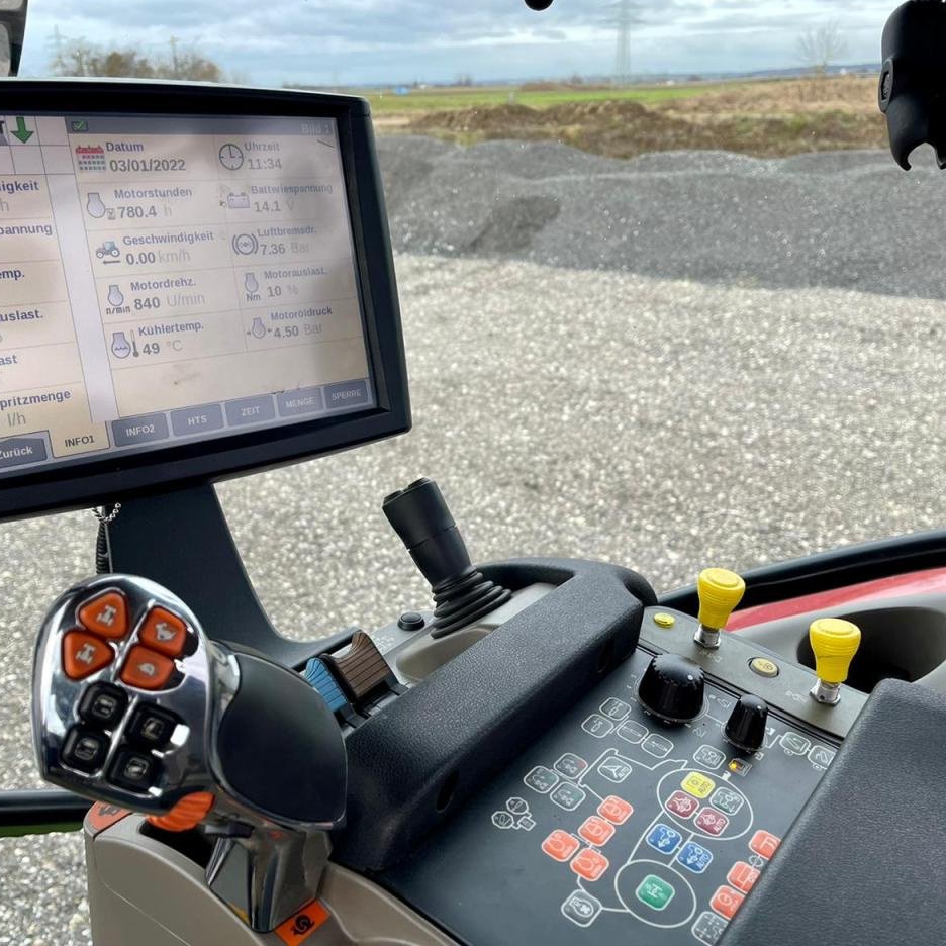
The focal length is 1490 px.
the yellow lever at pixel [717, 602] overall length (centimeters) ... 4.5
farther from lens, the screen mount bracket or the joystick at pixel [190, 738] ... screen mount bracket
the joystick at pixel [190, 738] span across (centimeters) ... 7.9
